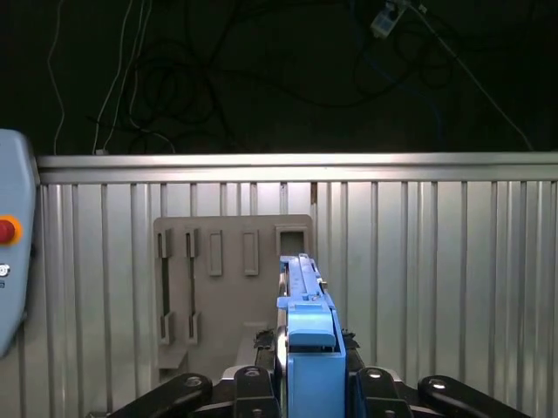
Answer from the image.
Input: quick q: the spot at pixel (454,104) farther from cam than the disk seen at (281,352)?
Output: Yes.
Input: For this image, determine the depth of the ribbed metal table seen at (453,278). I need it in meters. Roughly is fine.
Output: 0.45 m.
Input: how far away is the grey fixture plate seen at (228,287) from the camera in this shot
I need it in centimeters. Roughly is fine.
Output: 45 cm.
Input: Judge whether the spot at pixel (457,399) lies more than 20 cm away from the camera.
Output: No.
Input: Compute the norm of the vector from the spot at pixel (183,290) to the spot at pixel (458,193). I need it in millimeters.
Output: 381 mm.
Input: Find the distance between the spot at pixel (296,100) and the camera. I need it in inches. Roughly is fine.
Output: 49 in.
